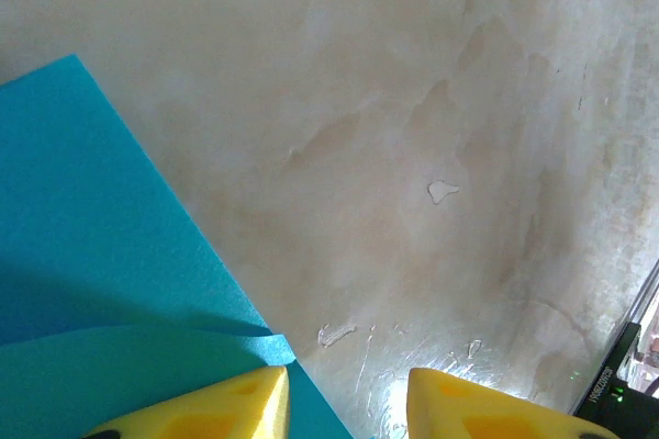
* **the blue paper at (x=103, y=249) fingertip range:** 2 inches.
